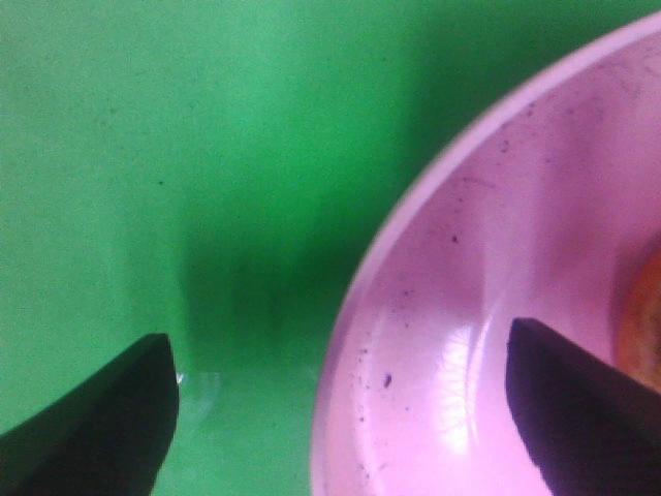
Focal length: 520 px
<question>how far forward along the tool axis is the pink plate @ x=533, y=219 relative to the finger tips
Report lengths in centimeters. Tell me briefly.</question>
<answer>1.6 centimetres from the fingertips.</answer>
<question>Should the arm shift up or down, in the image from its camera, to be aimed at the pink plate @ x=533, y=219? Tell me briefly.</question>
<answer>Up, as the camera sees it.</answer>
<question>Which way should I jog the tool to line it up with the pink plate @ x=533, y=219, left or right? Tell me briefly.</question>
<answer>Right for the pink plate @ x=533, y=219.</answer>
